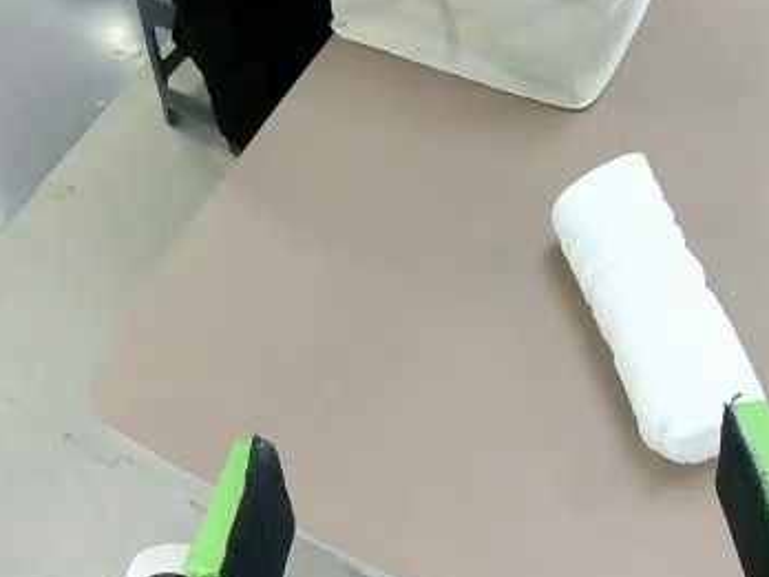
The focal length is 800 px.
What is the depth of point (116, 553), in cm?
132.9
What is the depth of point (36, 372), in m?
1.559
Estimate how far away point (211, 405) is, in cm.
57.4
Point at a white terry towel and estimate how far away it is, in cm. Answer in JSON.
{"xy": [681, 363], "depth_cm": 49.0}
